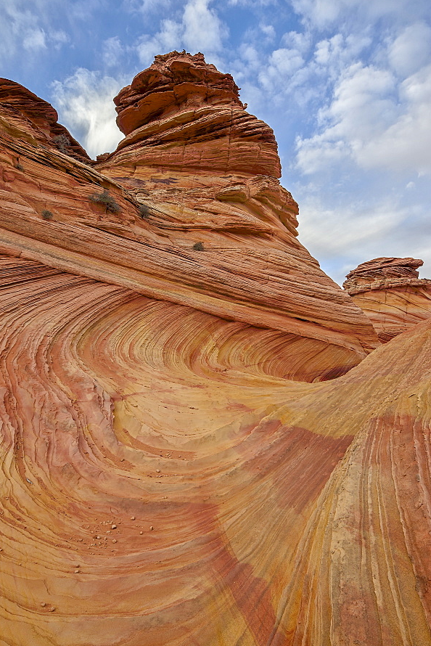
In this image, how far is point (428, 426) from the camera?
3600 mm

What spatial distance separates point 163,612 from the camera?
2740mm

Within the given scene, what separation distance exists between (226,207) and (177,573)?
16.2 metres

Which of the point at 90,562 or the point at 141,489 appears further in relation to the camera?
the point at 141,489

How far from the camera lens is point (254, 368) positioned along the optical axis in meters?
11.1

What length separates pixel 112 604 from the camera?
2.83 meters

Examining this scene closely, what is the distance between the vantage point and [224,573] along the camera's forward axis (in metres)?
3.05

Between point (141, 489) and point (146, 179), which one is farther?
point (146, 179)

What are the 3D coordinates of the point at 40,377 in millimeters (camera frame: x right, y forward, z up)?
(-3537, 6298, -1103)

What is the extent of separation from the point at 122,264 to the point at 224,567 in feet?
31.8

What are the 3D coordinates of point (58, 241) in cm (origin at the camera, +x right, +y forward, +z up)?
(-518, 1030, 271)

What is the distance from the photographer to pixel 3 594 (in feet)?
9.20

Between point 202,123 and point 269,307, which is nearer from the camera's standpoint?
point 269,307

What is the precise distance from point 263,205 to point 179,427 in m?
17.4

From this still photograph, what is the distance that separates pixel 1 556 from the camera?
3.10m

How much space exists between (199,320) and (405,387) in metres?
7.38

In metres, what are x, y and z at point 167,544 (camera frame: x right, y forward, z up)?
(-0.53, 3.44, -2.47)

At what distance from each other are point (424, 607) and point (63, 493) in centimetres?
401

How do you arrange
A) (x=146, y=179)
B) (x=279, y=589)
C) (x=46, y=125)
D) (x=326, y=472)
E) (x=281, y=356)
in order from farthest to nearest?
(x=46, y=125) > (x=146, y=179) > (x=281, y=356) > (x=326, y=472) > (x=279, y=589)

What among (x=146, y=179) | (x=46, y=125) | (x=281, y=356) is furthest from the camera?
(x=46, y=125)

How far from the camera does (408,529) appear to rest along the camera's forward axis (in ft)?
8.69

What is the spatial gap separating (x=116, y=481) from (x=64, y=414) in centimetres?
177

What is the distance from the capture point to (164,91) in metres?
23.5
